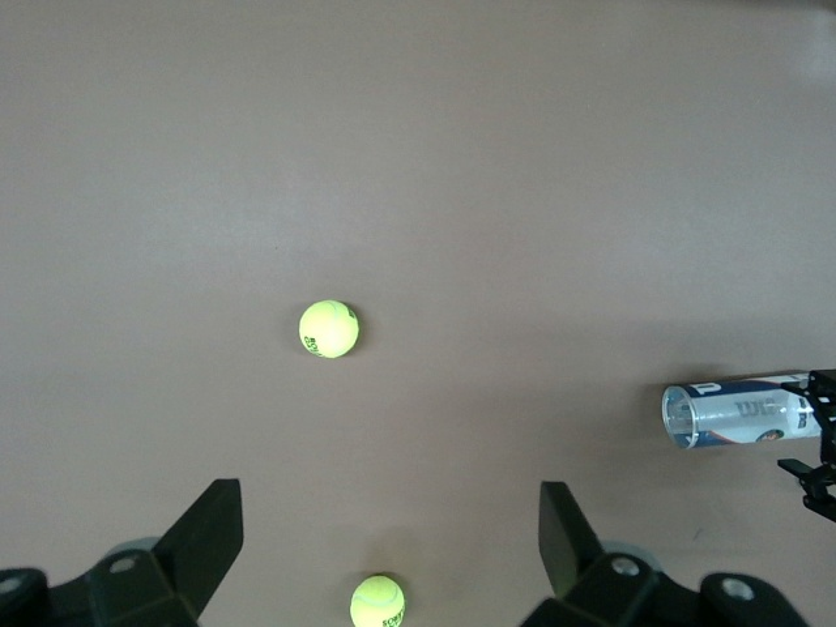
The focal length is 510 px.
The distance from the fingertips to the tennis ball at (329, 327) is 42.3 centimetres.
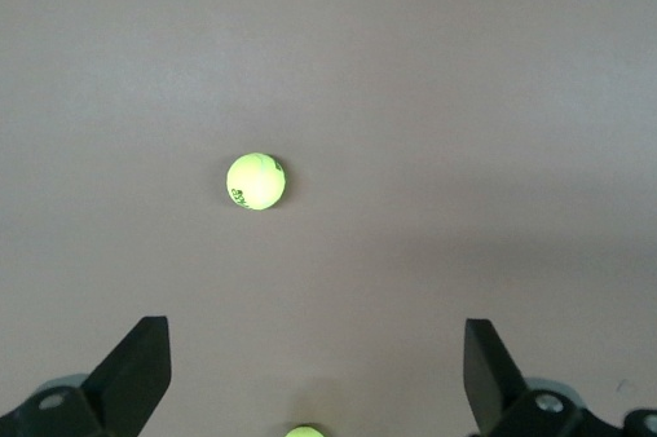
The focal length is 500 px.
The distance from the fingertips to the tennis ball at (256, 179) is 42.5 centimetres.
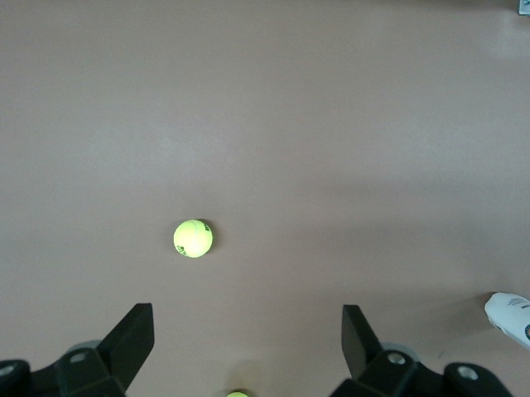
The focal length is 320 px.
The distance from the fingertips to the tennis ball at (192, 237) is 41.0 centimetres.
